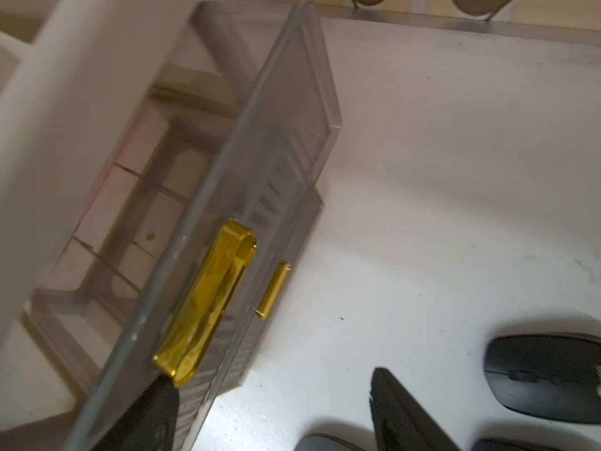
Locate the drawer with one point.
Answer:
[276, 110]

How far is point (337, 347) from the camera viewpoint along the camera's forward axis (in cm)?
28.5

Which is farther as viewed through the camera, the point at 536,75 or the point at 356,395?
the point at 536,75

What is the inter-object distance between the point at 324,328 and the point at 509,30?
14.50 inches

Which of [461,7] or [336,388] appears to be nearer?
[336,388]

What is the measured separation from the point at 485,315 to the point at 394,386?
0.232m

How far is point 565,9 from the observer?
1.107 feet

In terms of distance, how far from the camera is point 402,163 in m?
0.320

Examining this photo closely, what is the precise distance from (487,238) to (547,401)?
0.410 feet

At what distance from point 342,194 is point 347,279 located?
3.41 inches

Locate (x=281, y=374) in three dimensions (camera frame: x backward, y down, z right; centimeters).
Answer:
(-28.7, 14.2, -2.1)

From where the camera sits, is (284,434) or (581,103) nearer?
(284,434)

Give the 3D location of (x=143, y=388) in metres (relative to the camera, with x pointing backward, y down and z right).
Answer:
(-0.105, 0.060, -0.063)

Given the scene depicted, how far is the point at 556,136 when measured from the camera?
11.89 inches

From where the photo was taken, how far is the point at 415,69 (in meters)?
0.348

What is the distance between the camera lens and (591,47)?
0.322 meters

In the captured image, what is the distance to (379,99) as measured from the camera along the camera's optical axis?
345 millimetres

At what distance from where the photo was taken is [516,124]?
0.311 meters

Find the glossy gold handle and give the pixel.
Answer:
[205,302]
